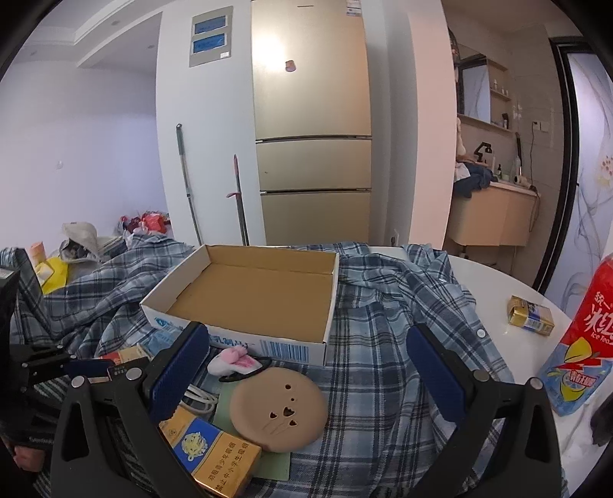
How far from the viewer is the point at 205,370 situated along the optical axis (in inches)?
8.47

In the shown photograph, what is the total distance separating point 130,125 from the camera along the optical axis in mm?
2103

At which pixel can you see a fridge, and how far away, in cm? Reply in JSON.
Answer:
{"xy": [312, 126], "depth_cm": 91.4}

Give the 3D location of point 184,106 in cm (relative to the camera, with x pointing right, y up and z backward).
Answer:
(-86.8, 107.1, -127.7)

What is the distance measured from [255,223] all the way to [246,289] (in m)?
1.386

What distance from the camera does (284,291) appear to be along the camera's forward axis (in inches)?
13.40

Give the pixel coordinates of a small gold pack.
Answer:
(530,316)

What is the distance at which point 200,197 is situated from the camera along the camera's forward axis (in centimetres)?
159.7

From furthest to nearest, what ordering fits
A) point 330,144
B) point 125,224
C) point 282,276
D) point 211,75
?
1. point 125,224
2. point 211,75
3. point 330,144
4. point 282,276

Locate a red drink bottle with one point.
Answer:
[586,337]

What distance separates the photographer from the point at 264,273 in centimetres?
38.4

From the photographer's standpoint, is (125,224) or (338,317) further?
(125,224)

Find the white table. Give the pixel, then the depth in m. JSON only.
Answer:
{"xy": [498, 283], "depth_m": 0.326}

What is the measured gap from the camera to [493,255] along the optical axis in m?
1.659

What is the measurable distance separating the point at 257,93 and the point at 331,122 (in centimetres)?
35.8

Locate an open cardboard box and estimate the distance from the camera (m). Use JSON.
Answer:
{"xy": [253, 291], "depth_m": 0.342}

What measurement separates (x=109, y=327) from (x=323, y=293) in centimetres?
31.5

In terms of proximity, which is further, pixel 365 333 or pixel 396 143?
pixel 396 143

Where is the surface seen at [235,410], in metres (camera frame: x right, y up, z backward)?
(-0.056, -0.124, -0.153)

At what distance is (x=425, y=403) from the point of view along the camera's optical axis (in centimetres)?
15.9

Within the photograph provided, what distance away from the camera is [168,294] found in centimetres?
30.1

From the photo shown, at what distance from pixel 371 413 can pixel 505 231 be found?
1.609 metres

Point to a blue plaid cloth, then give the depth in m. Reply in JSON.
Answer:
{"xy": [383, 344], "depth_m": 0.241}
